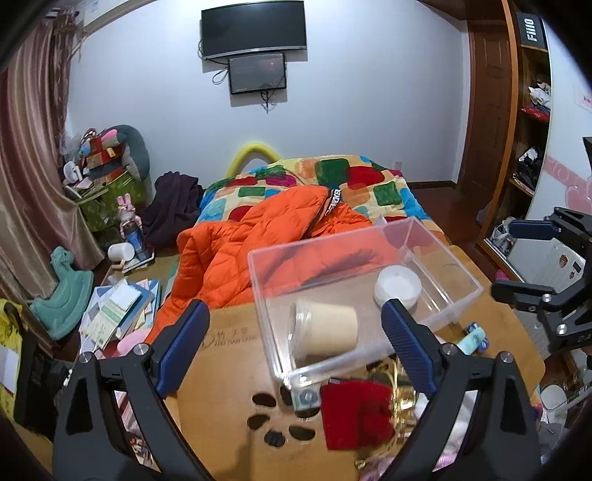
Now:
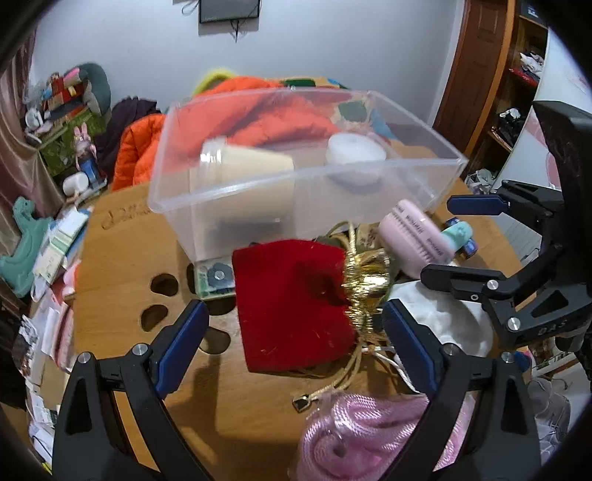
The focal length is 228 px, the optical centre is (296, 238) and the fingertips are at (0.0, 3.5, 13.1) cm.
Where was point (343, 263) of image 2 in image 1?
[390, 396]
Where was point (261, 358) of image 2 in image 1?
[336, 444]
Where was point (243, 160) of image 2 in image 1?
[326, 318]
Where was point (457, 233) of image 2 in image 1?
[472, 341]
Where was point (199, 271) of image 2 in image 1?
[294, 394]
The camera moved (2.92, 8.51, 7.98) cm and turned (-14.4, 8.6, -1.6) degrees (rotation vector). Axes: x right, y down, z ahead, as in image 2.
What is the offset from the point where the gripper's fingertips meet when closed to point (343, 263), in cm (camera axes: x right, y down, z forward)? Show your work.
Match in image 1: (390, 396)
Lens distortion: too large to triangulate
Estimated depth: about 11.2 cm
Right of the camera = (x - centre x) * depth / focal length = (343 - 296) * 11.2 / 228 = 2.3 cm
Down from the camera = (y - centre y) * depth / focal length = (263 - 238) * 11.2 / 228 = 1.2 cm
From the fingertips = (right, down, depth) - fingertips = (2.3, 1.2, 11.2) - (0.0, 3.5, 13.1) = (2.3, -2.3, -1.9) cm
Would the fingertips close on that exact spot? no
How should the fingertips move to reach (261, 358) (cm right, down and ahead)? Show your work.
Match in image 1: (336, 444)
Lens distortion: too large to triangulate
Estimated depth: about 12.0 cm
Right of the camera: about -2.1 cm
Down from the camera: about 7.1 cm
From the fingertips = (right, down, depth) - fingertips = (-2.1, 7.1, 12.0) - (0.0, 3.5, 13.1) = (-2.1, 3.6, -1.1) cm
Would the fingertips close on that exact spot? no
